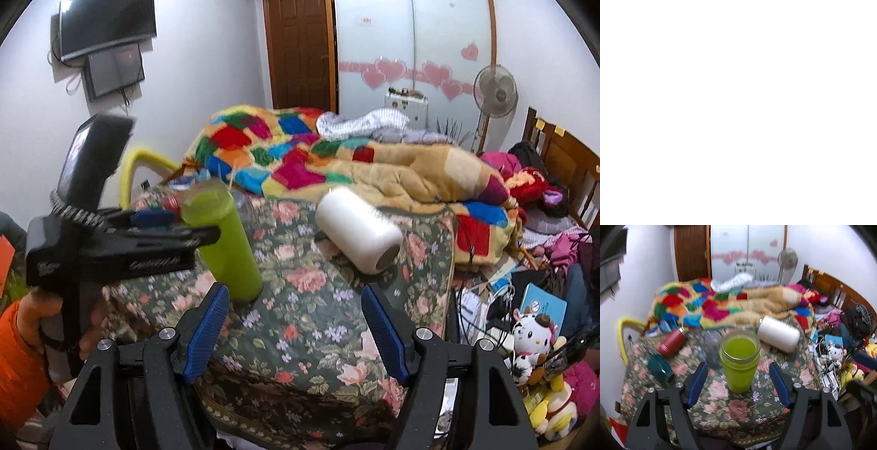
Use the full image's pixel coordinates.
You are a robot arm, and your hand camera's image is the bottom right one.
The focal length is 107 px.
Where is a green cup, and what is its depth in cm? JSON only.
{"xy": [740, 361], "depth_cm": 12.6}
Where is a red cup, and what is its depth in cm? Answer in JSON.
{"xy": [672, 344], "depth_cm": 30.5}
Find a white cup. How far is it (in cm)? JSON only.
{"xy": [778, 334], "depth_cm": 30.4}
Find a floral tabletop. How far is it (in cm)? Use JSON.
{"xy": [738, 412], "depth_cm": 21.6}
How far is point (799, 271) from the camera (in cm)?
137.4
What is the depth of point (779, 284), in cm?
79.8
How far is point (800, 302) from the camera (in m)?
0.668
